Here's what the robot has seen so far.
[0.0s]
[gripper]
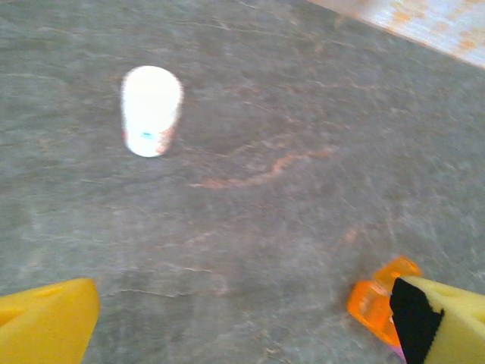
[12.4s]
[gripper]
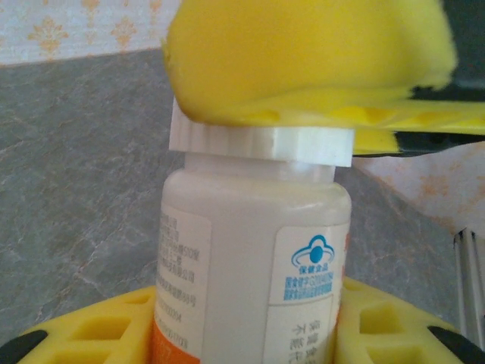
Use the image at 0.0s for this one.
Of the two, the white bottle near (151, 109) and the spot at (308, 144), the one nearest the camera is the white bottle near (151, 109).
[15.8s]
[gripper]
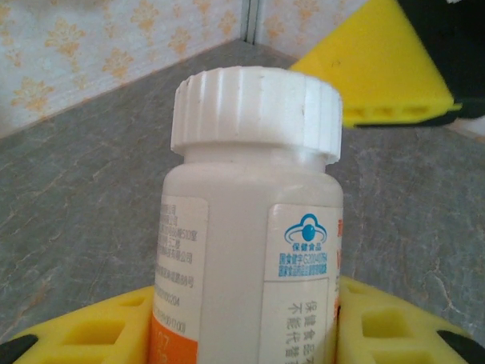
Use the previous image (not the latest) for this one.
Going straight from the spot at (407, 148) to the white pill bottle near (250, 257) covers 69 mm.
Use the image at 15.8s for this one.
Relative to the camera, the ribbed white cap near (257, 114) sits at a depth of 62 mm.
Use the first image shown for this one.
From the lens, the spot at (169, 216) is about 276 mm away.
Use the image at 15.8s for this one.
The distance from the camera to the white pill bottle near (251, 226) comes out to 60 mm.
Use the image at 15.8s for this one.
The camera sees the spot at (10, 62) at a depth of 402 mm.
